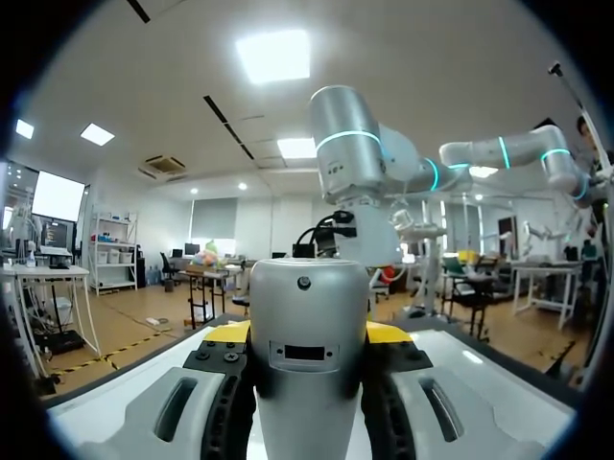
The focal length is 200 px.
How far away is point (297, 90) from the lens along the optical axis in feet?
5.814

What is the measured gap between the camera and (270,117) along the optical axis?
7.340ft

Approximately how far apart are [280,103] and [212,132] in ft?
3.747

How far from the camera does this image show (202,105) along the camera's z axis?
1.794 metres

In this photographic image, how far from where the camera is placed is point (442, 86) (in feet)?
4.496

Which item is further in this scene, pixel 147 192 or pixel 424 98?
pixel 147 192

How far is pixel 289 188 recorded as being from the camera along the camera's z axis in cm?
479.6

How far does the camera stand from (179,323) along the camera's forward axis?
2.057m

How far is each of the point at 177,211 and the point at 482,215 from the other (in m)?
8.573

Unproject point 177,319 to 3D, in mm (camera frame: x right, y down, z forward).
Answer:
(-1827, 1132, 2171)

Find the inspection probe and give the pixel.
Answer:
(307, 336)

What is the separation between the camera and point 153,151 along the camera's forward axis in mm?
2527

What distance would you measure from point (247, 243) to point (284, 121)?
3.419 meters

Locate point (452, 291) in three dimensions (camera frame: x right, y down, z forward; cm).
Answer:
(181.2, 70.9, 209.5)

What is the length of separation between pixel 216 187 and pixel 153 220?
1.989 m

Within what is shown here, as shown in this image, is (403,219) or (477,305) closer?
(403,219)

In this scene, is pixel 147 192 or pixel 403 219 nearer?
pixel 403 219

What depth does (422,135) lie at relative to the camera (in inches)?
93.77
